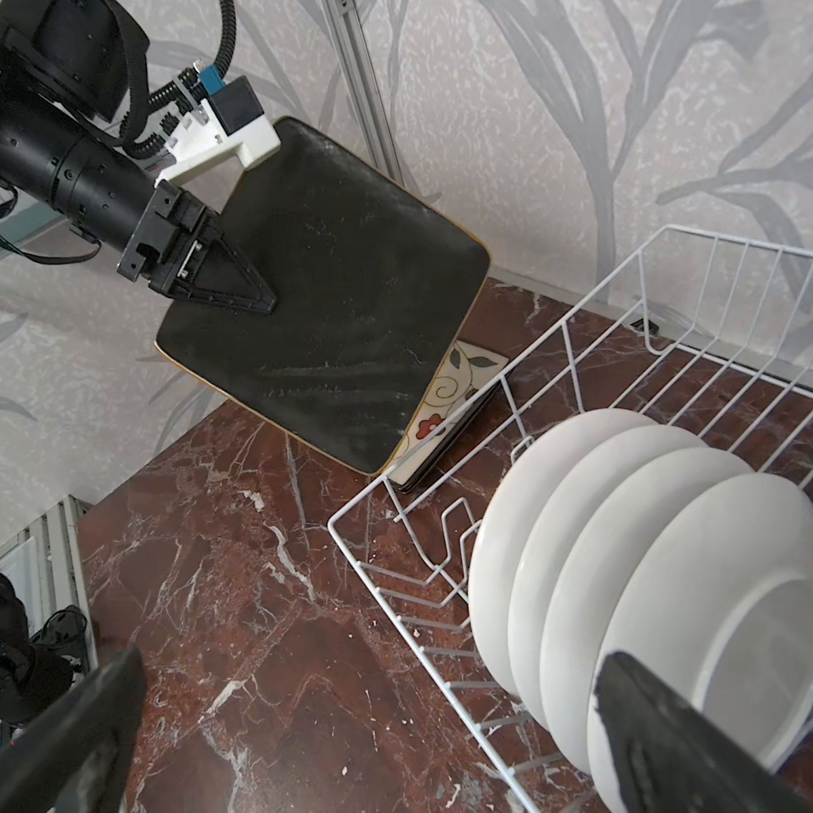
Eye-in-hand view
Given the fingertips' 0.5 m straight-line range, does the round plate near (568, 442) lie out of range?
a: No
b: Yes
a

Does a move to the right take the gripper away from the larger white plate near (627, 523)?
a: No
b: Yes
a

